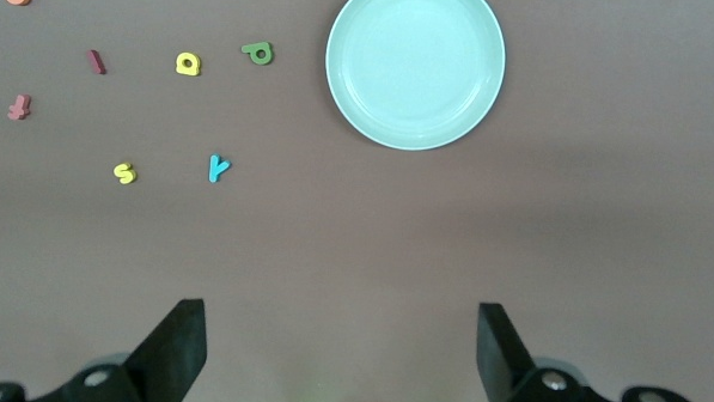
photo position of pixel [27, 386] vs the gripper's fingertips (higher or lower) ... Lower.
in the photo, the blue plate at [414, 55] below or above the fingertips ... Above.
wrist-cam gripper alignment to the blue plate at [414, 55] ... 5.8 centimeters right, then 11.8 centimeters up.
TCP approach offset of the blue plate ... 38.5 centimeters.
